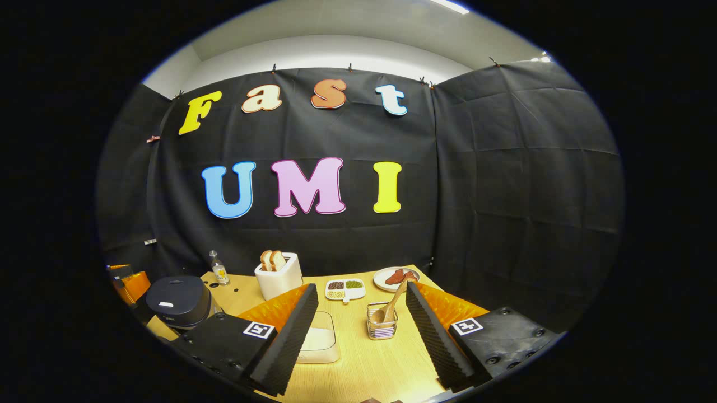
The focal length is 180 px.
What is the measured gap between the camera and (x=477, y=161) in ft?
2.87

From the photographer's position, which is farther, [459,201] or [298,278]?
[459,201]

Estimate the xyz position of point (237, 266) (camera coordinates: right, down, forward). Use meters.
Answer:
(-0.657, 0.364, 0.761)

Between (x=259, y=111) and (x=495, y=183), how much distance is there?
137.1cm

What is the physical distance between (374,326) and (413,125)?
1230 mm

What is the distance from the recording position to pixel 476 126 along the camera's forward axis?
2.786 ft

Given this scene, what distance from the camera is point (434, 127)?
3.686 feet

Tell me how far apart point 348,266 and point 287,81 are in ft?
4.25

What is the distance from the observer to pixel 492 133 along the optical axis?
0.77 meters

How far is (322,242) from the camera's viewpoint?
35.47 inches

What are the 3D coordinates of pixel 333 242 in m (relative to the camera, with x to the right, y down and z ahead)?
(-0.134, 0.212, 0.917)

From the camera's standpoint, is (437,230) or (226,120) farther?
(437,230)

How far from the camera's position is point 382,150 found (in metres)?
0.99

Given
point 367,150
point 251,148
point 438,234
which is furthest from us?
point 438,234

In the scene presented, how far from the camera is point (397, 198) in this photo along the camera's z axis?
1023 millimetres

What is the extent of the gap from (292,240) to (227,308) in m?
0.51

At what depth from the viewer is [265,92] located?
2.441 feet

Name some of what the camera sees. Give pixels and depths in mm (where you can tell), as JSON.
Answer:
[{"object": "rice cooker", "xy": [177, 299]}, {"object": "wooden spoon", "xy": [392, 305], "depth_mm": 402}, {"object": "small bottle", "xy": [219, 268], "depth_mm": 582}, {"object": "white toaster", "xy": [279, 276], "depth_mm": 521}, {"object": "wire chopstick holder", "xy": [382, 328]}]
